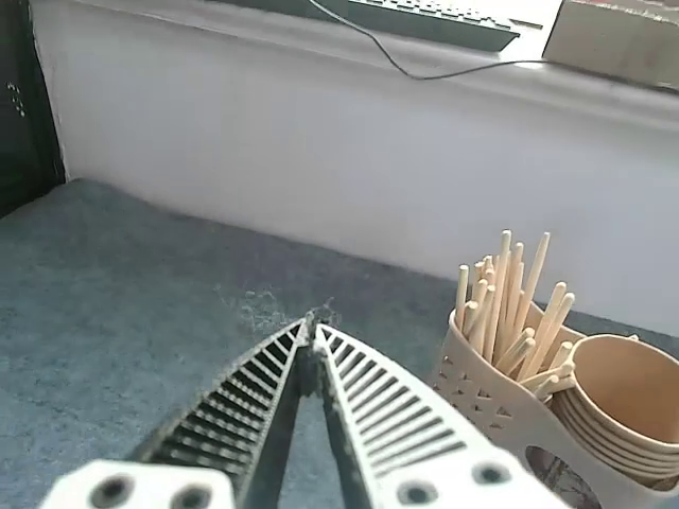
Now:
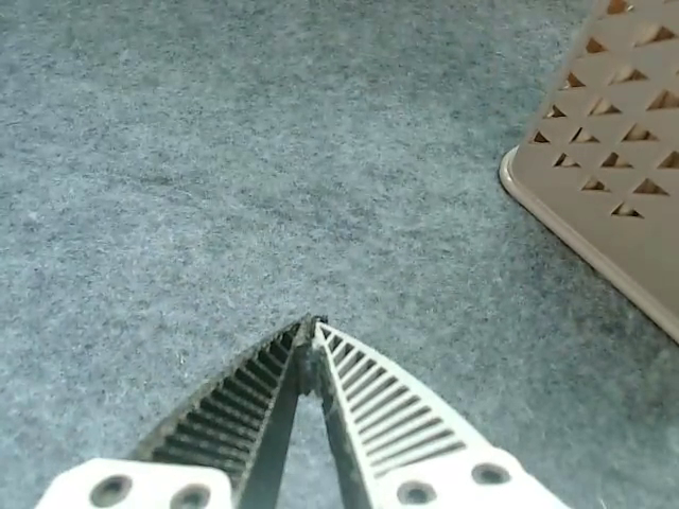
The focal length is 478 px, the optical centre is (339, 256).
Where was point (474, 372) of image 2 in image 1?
out of view
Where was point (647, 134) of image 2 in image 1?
hidden
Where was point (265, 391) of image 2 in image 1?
on the gripper
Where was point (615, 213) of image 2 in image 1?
hidden
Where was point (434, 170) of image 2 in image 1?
hidden
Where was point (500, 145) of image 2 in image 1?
hidden
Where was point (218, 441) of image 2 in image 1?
on the gripper
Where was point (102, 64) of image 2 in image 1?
[181, 358]
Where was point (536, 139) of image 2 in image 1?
hidden
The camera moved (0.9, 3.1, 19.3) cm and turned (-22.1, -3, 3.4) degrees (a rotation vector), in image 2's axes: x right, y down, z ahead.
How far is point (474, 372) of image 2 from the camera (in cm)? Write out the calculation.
Same point in image 1: out of view, so can't triangulate
Estimated depth ≈ 18.6 cm
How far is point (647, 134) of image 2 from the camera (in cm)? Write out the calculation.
Same point in image 1: hidden, so can't triangulate
Estimated depth ≈ 16.1 cm
